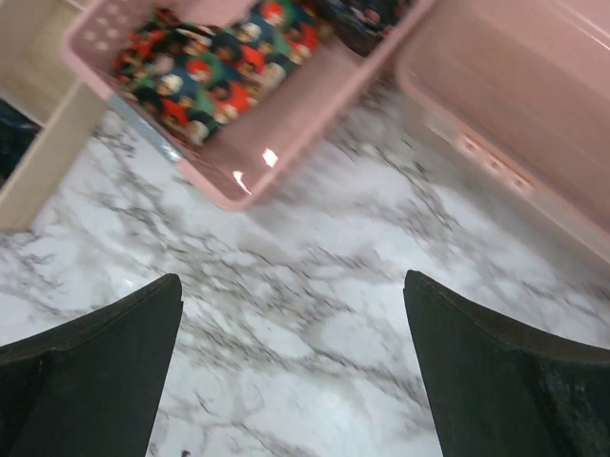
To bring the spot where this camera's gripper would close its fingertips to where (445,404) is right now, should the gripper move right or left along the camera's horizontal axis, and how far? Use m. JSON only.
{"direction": "right", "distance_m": 0.045}

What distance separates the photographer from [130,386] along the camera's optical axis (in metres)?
0.10

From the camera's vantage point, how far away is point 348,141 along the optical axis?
36.5 centimetres

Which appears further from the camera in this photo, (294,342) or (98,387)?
(294,342)

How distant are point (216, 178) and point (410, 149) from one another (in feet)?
0.60

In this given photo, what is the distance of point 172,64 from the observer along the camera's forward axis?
11.34 inches

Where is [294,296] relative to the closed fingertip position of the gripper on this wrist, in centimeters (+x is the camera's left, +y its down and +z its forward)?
(0.7, 4.5, 21.6)

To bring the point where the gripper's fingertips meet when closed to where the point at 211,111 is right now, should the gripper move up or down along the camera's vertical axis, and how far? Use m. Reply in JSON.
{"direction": "up", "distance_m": 0.115}

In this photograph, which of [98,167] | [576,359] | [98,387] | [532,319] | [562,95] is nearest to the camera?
[576,359]

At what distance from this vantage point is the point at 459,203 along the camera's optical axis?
354 mm

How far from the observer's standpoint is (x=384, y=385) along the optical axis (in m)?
0.35

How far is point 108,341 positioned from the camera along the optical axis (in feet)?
0.30

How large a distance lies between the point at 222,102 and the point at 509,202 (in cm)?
26.5

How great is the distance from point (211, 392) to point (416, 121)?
32.1 centimetres

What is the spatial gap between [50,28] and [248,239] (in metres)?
0.31

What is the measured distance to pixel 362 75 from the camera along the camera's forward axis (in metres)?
0.28

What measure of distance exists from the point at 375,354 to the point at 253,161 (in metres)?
0.22

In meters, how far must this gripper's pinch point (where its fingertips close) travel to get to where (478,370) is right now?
0.08

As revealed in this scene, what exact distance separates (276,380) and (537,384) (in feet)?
1.09

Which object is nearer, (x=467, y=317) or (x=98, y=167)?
(x=467, y=317)

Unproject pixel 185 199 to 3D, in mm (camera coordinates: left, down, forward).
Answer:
(123, -31, 377)

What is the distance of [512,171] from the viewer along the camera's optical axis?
0.24 m

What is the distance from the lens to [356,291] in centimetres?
36.0

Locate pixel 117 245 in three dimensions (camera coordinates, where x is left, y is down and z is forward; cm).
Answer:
(19.5, 1.5, 38.2)

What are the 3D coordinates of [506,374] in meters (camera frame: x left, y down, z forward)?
(-0.039, 0.028, 0.072)

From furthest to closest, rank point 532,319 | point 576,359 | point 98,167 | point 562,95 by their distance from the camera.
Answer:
point 98,167 → point 532,319 → point 562,95 → point 576,359

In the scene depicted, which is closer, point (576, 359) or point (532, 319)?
point (576, 359)
